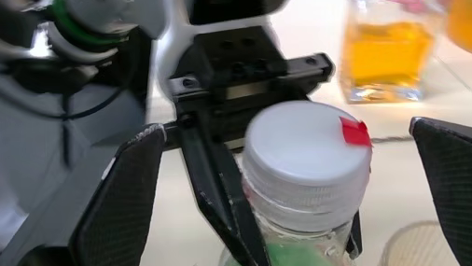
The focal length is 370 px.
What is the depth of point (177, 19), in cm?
15.5
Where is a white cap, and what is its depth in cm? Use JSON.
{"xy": [306, 177], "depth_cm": 9.4}
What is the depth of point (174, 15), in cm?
15.6
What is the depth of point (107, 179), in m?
0.07
